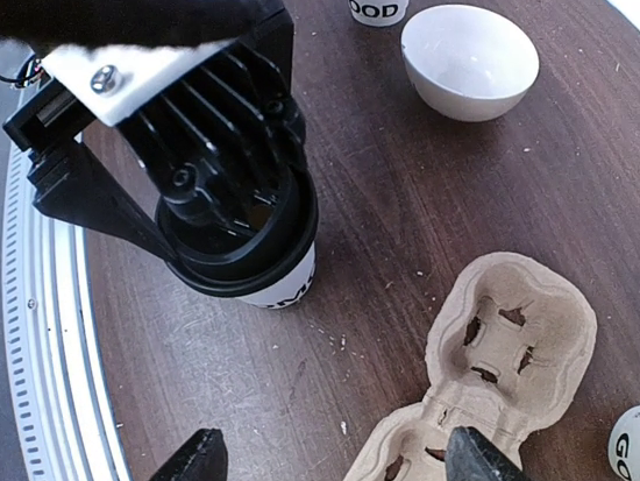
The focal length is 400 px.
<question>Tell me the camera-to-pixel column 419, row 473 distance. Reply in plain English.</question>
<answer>The z-distance from the camera to pixel column 419, row 473 is 23.3 centimeters.</answer>
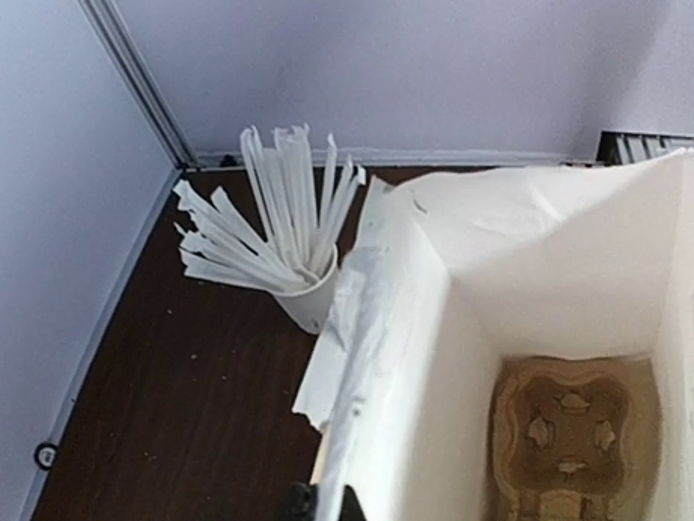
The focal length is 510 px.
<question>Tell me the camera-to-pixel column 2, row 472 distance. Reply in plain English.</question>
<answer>The z-distance from the camera to pixel column 2, row 472 is 50.4 centimeters.</answer>
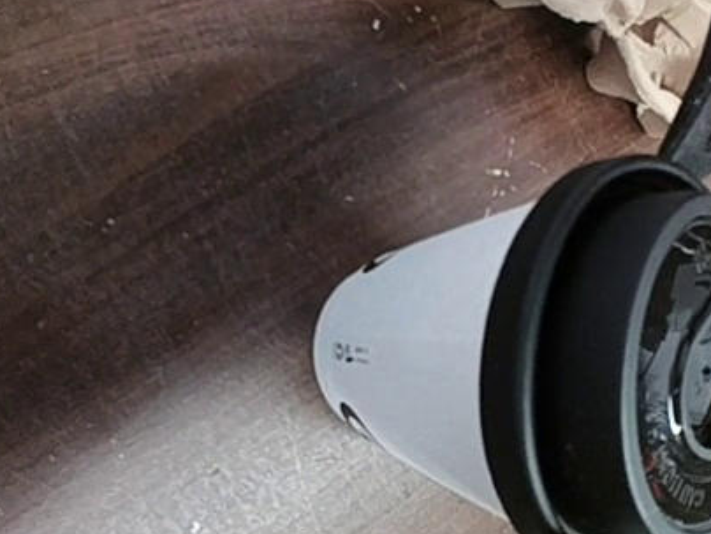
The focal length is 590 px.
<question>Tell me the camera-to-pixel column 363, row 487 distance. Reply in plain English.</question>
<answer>The z-distance from the camera to pixel column 363, row 487 is 19.4 centimeters.</answer>
